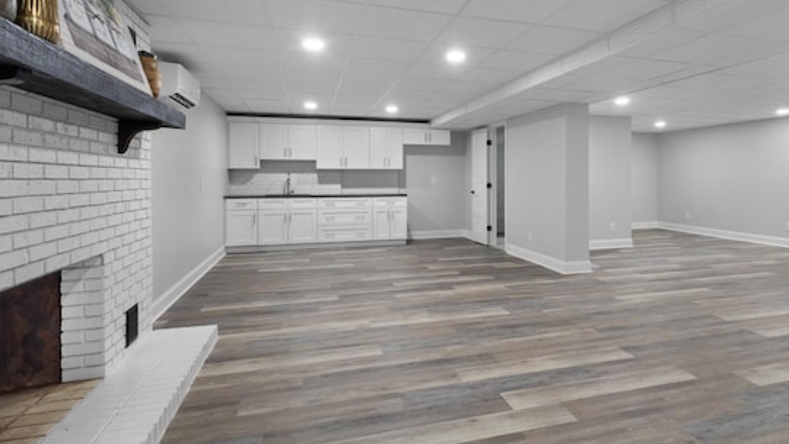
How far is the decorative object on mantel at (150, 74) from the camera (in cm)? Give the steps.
Opposite edges: (141, 50), (158, 97)
Physical size ≈ 31.4 cm
Apparent size = √((158 - 141)² + (97 - 50)²) = 50 px
Focal length ≈ 420 px
Distance from the camera = focal length × physical size / apparent size = 420 × 31.4 / 50 = 263.8 cm
